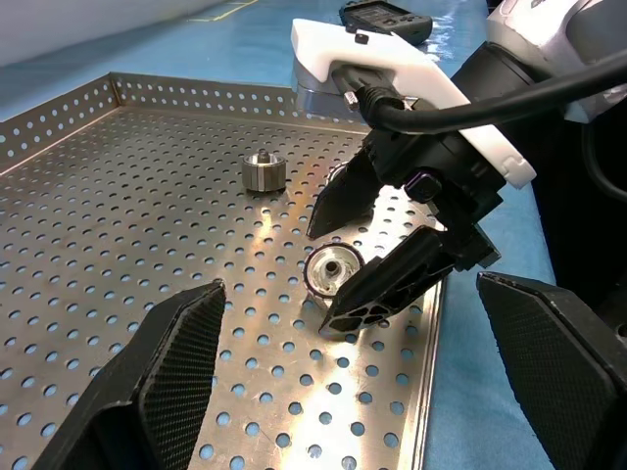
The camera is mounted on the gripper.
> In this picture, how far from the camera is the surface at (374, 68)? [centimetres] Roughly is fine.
The surface at (374, 68) sits about 14 centimetres away.
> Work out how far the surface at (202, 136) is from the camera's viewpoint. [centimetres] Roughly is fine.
The surface at (202, 136) sits about 37 centimetres away.
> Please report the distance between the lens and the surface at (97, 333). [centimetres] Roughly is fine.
Approximately 21 centimetres.
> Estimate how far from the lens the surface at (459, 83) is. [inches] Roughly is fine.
Estimated at 7 inches.
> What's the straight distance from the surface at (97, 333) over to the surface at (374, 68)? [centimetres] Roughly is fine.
Around 19 centimetres.
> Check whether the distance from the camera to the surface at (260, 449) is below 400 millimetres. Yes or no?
Yes.
